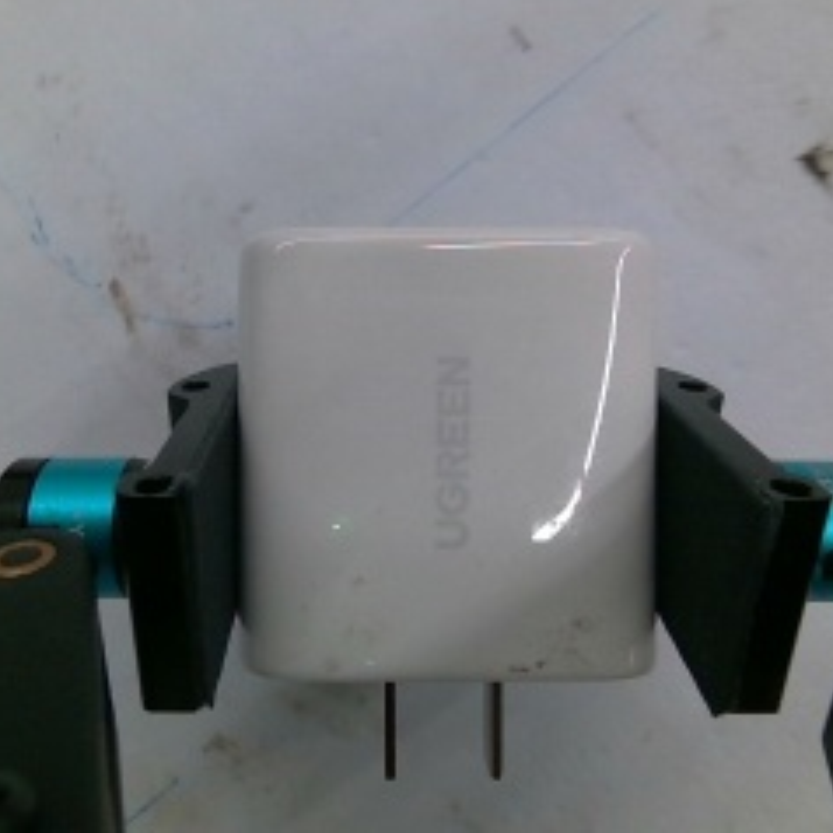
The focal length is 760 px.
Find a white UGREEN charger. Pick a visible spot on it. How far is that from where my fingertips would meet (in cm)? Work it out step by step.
Where the fingertips would meet: at (436, 456), depth ≈ 11.2 cm
White UGREEN charger: at (400, 561), depth ≈ 8.7 cm
Ahead = object depth - fingertip depth = 8.7 - 11.2 = -2.5 cm
Right of the fingertips ≈ -0.6 cm
Down from the fingertips ≈ 1.1 cm
Total distance = √(ahead² + right² + down²) = √((-2.5)² + (-0.6)² + 1.1²) = 2.8 cm
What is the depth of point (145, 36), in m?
0.14
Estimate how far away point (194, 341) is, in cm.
13.3
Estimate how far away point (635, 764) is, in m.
0.12
